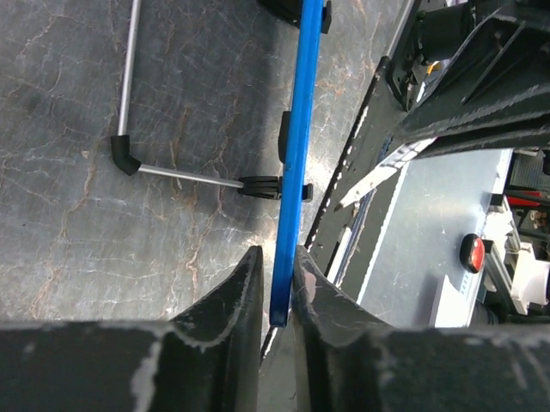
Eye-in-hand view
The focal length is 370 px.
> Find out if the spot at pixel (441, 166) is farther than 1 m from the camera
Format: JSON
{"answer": false}
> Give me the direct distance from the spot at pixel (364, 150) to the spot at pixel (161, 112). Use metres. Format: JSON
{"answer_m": 0.254}
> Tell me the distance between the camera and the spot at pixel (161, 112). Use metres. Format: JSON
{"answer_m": 0.248}
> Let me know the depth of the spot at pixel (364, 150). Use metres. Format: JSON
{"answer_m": 0.428}
